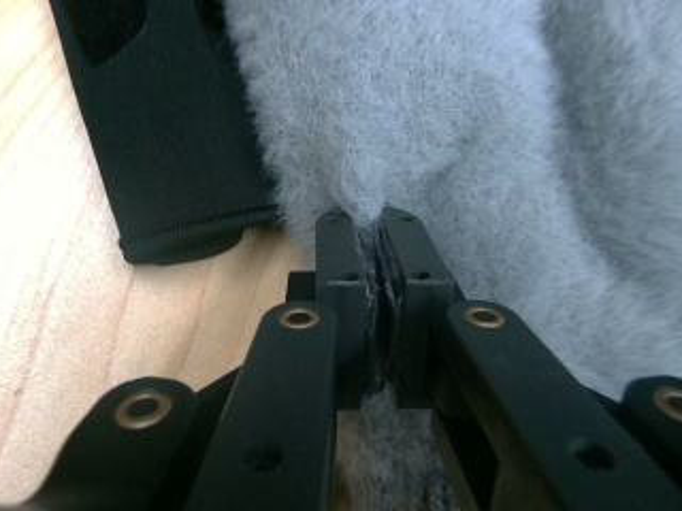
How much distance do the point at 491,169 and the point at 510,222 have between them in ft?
0.05

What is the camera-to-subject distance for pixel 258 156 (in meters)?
0.11

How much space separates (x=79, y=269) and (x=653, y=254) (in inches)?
6.73

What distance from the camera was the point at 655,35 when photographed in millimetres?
156

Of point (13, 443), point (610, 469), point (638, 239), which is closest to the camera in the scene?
point (610, 469)

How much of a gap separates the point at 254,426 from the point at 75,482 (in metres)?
0.02

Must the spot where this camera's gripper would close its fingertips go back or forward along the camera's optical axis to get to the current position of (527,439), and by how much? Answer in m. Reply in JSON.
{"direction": "back", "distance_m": 0.061}

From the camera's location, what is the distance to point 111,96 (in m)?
0.11

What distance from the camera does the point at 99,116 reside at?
10.8 centimetres

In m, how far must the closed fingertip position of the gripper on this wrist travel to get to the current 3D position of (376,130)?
0.03

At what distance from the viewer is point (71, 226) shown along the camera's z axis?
4.30 inches

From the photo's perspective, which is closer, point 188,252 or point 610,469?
point 610,469

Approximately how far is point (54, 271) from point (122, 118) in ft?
0.13

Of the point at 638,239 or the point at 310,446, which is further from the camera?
the point at 638,239

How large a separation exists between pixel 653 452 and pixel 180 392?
59mm

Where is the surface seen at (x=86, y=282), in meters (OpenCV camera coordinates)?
(-0.060, 0.006, 0.107)

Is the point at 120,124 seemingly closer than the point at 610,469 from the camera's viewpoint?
No

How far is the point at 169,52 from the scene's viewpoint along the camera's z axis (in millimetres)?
112

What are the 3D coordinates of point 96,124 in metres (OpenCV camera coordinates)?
(-0.058, -0.031, 0.108)

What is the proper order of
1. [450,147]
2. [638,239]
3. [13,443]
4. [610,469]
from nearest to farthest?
[610,469] < [13,443] < [450,147] < [638,239]

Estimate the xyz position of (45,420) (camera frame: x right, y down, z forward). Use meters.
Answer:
(-0.063, 0.035, 0.097)

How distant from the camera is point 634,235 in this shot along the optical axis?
153 mm

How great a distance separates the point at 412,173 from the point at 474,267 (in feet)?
0.09

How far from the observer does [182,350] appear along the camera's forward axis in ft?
0.35

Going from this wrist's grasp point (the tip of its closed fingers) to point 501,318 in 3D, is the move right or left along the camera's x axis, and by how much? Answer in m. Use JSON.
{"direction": "right", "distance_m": 0.018}

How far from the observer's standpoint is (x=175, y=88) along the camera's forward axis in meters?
0.11

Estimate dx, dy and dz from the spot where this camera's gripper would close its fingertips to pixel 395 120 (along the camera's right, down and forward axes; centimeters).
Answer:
(0.6, -3.7, 0.7)
